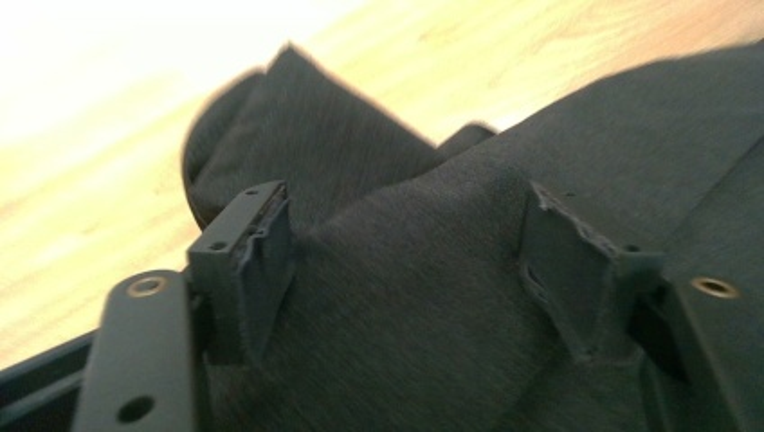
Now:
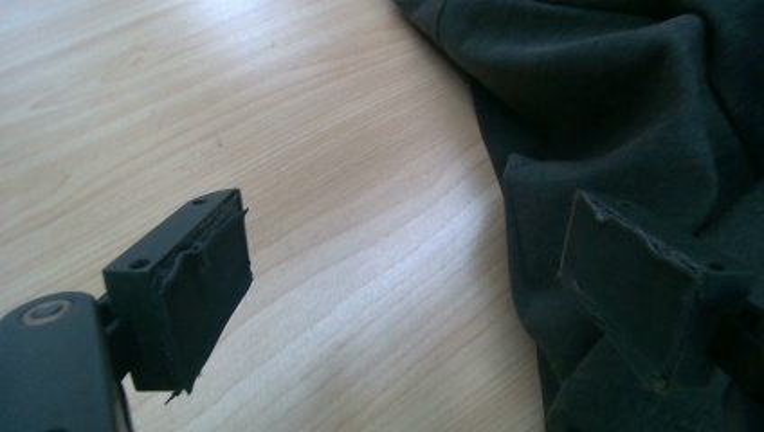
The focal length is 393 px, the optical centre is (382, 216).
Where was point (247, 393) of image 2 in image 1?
out of view
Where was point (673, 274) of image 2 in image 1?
on the gripper
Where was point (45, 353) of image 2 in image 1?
on the gripper
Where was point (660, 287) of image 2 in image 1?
on the gripper
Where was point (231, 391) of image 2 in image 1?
out of view
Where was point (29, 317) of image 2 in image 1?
on the gripper
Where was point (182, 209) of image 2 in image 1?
on the gripper
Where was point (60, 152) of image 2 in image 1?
hidden
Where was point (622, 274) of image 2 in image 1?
on the gripper
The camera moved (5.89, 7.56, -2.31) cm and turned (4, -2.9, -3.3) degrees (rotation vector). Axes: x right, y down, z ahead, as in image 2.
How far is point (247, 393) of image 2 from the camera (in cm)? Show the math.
In image 1: out of view, so can't triangulate
Depth ~ 15.3 cm
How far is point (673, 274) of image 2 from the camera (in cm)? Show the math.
In image 1: it moves with the camera, so can't triangulate
Depth ~ 6.7 cm
